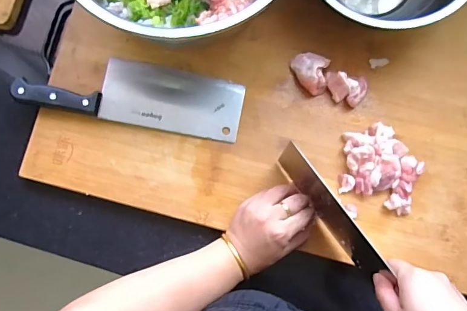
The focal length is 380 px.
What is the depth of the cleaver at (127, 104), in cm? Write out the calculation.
Opposite edges: (13, 80), (239, 123)
Actual size ≈ 28.6 cm
Apparent size = √((239 - 13)² + (123 - 80)²) = 230 px
Depth = focal length × actual size / apparent size = 380 × 28.6 / 230 = 47.3 cm
